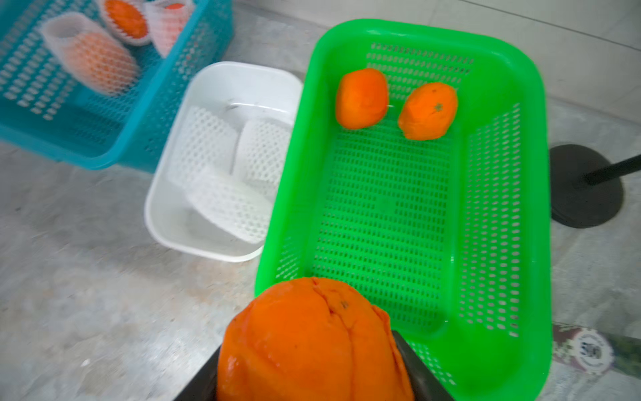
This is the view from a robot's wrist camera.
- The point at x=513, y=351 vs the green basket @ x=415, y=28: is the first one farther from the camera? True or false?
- False.
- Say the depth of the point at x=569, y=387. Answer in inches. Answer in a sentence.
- The point at x=569, y=387 appears at a camera distance of 10.8 inches.
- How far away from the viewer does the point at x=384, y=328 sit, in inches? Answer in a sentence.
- The point at x=384, y=328 sits 3.1 inches from the camera.
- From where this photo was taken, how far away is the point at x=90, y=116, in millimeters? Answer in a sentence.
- The point at x=90, y=116 lies at roughly 375 millimeters from the camera.
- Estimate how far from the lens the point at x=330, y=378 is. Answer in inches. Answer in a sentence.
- From where the picture was taken, the point at x=330, y=378 is about 2.5 inches away.
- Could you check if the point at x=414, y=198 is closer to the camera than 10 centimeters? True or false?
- False.
